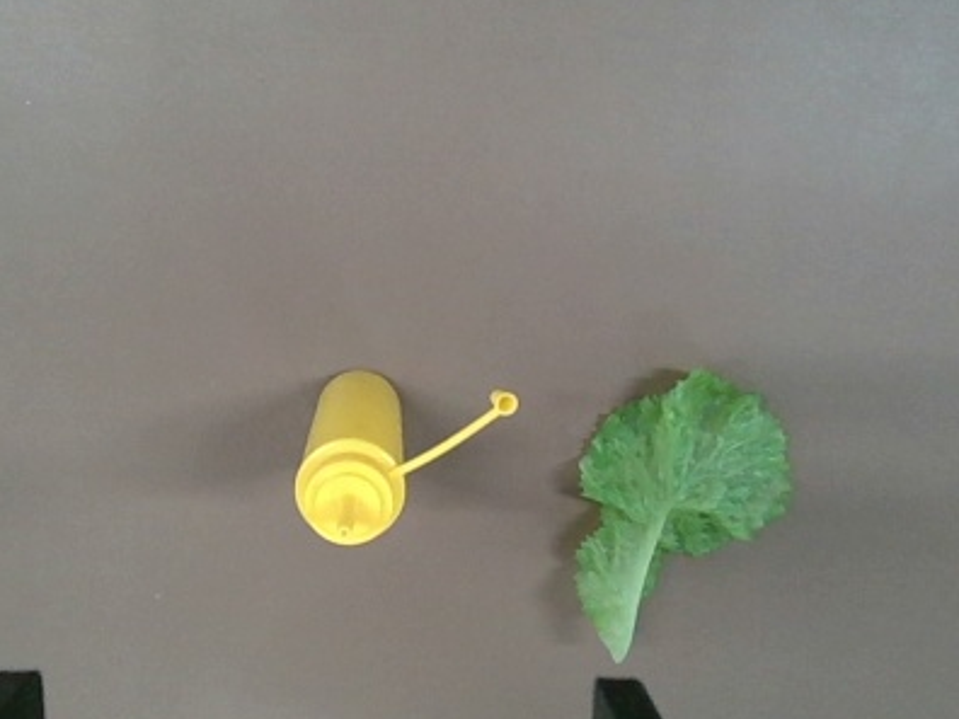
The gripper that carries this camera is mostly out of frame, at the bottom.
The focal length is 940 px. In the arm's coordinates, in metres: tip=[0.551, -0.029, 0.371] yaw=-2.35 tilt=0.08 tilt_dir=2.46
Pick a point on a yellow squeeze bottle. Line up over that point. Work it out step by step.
Yellow squeeze bottle: at (352, 470)
Where the gripper would land: (357, 336)
Error right in the picture ~ 0.000 m
Error up in the picture ~ -0.031 m
Picture right, in the arm's axes = (cos(yaw), sin(yaw)) = (cos(-2.35), sin(-2.35)) = (-0.703, -0.711)
Picture up, in the arm's axes = (-sin(yaw), cos(yaw)) = (0.711, -0.703)
Move = error right * picture right + error up * picture up = 0.000 * (-0.703, -0.711) + (-0.031) * (0.711, -0.703) = (-0.022, 0.022) m
New position = tip + move = (0.551, -0.029) + (-0.022, 0.022) = (0.529, -0.007) m
Distance to move = sqrt((-0.022)**2 + 0.022**2) = 0.031 m
Lined up before moving (within 0.02 m)? 0.031 >= 0.02, so no
